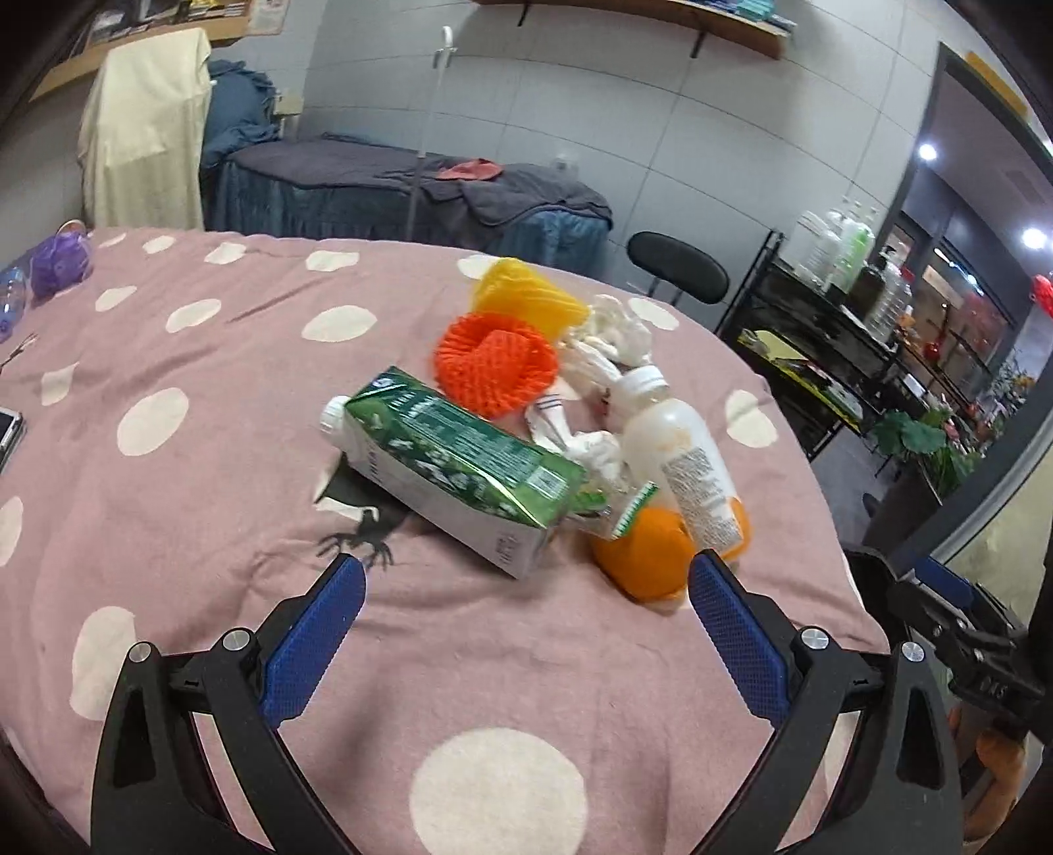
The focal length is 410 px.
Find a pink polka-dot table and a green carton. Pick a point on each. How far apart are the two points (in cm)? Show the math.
Pink polka-dot table: pixel (197, 527), depth ≈ 16.2 cm
Green carton: pixel (454, 460), depth ≈ 17.1 cm
Gap in the image plane ≈ 15.4 cm
Depth gap = 17.1 - 16.2 = 0.9 cm
Straight-line distance = √(gap in the image plane² + depth gap²) = √(15.4² + 0.9²) = 15.4 cm
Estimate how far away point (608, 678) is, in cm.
16.0
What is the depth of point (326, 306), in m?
0.342
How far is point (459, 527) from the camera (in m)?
0.179
